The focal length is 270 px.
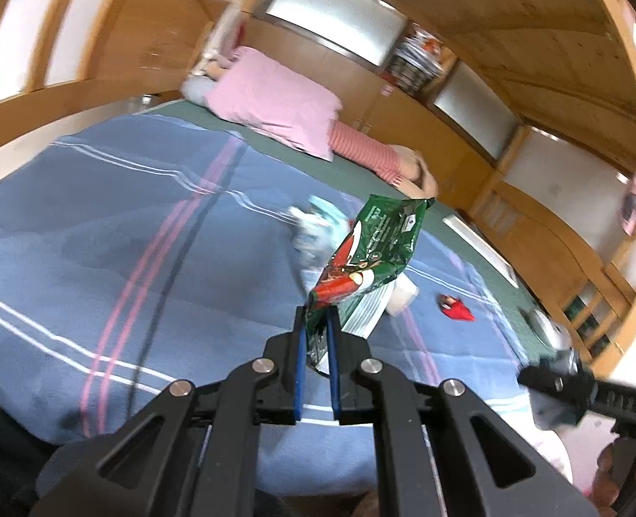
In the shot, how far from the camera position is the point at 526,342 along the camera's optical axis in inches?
22.96

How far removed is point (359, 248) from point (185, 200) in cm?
27.2

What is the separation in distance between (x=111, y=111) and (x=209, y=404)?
675 mm

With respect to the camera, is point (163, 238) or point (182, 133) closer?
point (163, 238)

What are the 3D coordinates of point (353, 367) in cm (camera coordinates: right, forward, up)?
(1.1, 8.1, -3.5)

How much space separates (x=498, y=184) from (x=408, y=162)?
955 mm

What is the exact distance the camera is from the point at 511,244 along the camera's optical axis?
1.360 metres

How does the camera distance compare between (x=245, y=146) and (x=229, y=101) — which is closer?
(x=245, y=146)

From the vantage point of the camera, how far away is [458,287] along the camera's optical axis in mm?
593

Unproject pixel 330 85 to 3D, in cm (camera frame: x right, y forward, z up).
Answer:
(6.9, 121.3, 91.8)

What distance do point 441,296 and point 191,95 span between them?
3.219ft

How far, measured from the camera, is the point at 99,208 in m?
0.227

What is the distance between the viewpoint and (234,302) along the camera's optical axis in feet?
0.818

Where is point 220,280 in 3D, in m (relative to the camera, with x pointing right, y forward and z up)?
(-0.100, 0.262, -0.023)

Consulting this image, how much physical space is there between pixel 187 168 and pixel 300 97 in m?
0.682

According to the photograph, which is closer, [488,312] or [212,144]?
[212,144]

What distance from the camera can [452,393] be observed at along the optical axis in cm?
6.2

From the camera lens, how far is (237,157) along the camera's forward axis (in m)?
0.525

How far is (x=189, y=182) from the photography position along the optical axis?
36.0 cm

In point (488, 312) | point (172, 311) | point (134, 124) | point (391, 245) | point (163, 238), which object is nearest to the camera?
point (391, 245)

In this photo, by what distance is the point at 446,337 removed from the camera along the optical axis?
15.47 inches

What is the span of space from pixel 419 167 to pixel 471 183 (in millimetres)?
763

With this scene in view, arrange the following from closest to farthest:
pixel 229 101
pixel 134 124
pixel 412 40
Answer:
1. pixel 134 124
2. pixel 229 101
3. pixel 412 40
